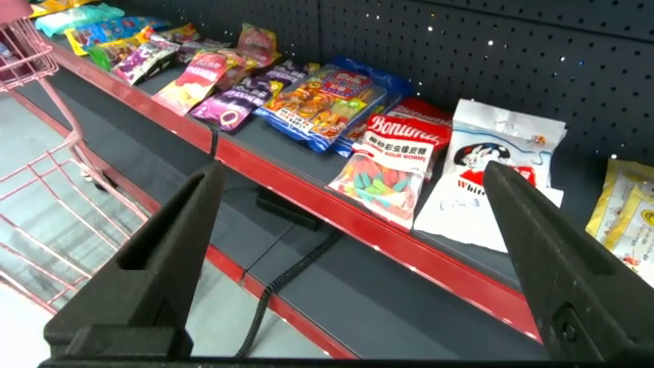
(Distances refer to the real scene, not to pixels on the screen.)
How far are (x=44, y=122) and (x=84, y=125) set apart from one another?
38.0cm

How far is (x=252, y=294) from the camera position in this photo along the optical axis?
0.839 m

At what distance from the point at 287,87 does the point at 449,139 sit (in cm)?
30.0

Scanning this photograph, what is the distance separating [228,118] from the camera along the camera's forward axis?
0.583 meters

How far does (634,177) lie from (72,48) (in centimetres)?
116.8

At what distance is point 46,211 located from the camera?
1128mm

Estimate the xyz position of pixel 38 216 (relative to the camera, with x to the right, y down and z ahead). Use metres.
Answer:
(-0.975, 0.105, 1.116)

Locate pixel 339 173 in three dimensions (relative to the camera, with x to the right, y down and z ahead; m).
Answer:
(0.014, -0.017, 0.495)

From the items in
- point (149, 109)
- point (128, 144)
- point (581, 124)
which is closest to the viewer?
point (581, 124)

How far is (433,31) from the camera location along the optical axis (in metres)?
0.551

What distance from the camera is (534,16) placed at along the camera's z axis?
0.461m

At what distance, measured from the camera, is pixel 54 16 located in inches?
36.49

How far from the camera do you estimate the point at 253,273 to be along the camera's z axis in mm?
848

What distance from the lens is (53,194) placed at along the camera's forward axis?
115.1cm

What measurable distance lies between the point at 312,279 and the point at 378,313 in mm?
176

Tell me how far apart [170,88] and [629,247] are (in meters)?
0.760

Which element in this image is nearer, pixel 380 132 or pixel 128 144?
pixel 380 132

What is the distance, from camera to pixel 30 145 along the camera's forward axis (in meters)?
1.399

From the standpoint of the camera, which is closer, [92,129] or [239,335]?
[239,335]

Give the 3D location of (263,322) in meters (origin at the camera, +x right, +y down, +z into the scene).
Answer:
(-0.168, 0.346, 0.845)

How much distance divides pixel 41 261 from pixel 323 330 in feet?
2.929

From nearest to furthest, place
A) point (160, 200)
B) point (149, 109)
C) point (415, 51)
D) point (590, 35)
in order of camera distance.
point (590, 35)
point (415, 51)
point (149, 109)
point (160, 200)

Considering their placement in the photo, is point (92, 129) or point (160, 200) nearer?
point (160, 200)
